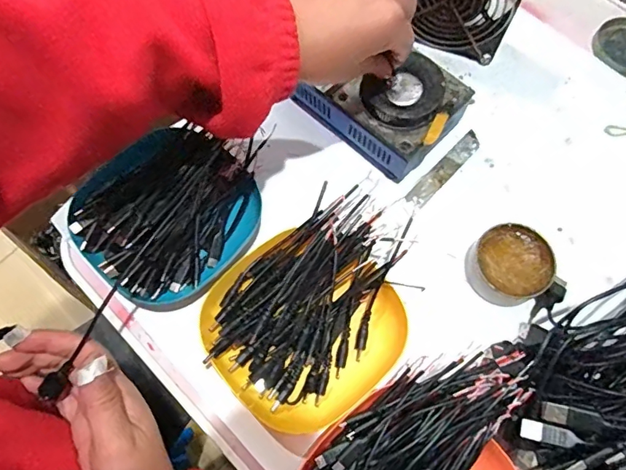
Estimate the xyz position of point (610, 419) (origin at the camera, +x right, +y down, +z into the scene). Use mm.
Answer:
(191, 118, 302)

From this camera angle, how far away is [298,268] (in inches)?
14.80

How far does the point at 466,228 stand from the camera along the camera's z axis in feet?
1.375

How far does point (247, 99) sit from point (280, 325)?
0.549 feet

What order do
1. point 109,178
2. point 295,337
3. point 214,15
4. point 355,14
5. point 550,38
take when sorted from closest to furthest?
point 214,15 → point 355,14 → point 295,337 → point 109,178 → point 550,38

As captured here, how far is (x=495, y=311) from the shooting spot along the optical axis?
395mm

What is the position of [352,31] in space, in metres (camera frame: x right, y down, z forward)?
(0.025, -0.131, 0.316)

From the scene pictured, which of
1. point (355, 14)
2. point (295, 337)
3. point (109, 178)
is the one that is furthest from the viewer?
point (109, 178)

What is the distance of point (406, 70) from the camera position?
0.418m

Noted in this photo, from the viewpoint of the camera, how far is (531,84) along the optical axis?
1.578 ft

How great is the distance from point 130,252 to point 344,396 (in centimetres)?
20.4

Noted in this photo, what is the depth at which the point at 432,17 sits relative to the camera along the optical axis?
46.0 centimetres

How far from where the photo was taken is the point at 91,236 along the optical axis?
38.9 centimetres

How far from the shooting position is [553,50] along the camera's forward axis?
495 millimetres

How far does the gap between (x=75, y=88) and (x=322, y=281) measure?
0.681ft

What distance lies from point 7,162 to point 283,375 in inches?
9.09

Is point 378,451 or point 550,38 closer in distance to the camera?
point 378,451

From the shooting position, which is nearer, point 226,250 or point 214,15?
point 214,15

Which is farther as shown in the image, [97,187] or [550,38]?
[550,38]

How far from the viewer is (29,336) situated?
1.030 ft

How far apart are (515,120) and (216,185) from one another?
0.290m

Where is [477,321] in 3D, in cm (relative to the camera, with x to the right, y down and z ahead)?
(13.5, 7.2, 39.2)

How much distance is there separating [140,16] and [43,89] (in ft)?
0.215
